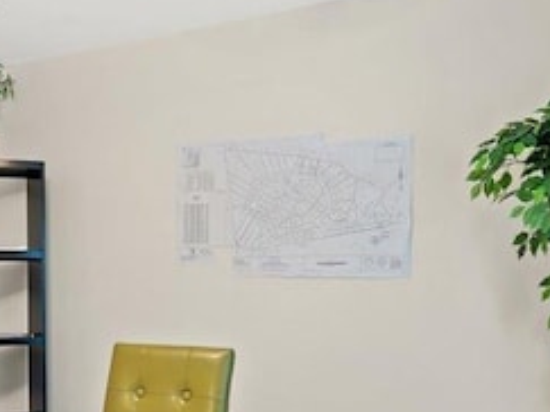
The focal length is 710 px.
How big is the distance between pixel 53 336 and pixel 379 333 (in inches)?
64.0

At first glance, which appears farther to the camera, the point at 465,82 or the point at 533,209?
the point at 465,82

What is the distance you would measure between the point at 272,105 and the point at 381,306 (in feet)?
3.31

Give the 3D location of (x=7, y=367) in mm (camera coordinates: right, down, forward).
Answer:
(-1417, 855, 3536)

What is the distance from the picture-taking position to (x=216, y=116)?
3388 millimetres

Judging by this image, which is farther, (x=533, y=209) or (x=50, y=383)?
(x=50, y=383)

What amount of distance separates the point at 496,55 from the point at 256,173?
3.39ft

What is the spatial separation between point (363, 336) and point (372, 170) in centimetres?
69

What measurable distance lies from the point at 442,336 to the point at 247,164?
1112mm

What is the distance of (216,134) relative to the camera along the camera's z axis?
337 cm

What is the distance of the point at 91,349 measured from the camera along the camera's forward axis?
3.44m

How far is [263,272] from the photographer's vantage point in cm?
323

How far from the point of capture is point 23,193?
3659mm

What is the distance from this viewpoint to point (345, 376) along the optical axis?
122 inches

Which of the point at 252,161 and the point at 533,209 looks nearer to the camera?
the point at 533,209

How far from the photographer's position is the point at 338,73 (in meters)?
3.25

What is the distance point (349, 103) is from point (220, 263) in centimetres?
89

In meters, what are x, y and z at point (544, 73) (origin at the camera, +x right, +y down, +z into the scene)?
(0.98, -0.47, 3.02)

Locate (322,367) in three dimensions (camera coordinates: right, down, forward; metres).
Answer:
(0.20, 0.71, 3.12)

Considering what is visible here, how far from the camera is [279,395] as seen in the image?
124 inches

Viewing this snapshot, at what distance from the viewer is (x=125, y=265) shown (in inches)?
135
